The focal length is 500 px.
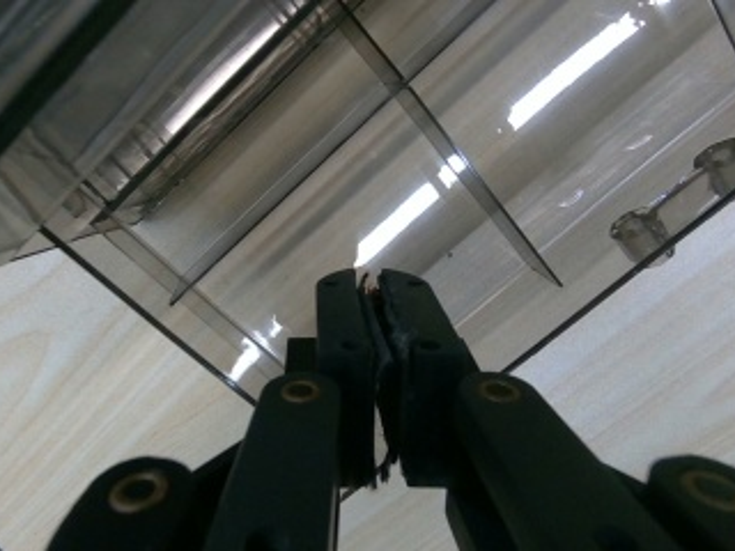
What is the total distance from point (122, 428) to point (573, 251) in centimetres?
16.7

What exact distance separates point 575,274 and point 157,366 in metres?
0.145

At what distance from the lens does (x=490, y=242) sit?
0.542ft

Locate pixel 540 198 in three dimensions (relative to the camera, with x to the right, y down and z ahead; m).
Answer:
(0.055, -0.024, 0.163)

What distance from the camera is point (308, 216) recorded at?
15.9cm

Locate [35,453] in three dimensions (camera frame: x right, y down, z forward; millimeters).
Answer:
(-122, 65, 173)

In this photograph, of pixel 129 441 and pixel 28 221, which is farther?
pixel 129 441

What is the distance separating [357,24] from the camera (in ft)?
0.483

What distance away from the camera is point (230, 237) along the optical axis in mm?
159

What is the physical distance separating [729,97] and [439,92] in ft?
0.290

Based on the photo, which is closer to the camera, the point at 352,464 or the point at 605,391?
the point at 352,464

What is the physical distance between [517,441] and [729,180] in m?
0.103

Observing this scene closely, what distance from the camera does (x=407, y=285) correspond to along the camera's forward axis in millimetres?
104

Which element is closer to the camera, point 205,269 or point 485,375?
point 485,375

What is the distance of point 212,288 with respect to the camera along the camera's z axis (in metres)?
0.162

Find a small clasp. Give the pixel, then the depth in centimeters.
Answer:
(687, 196), 12.8 centimeters

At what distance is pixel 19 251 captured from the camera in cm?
8.7

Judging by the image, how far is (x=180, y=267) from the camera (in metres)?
0.160
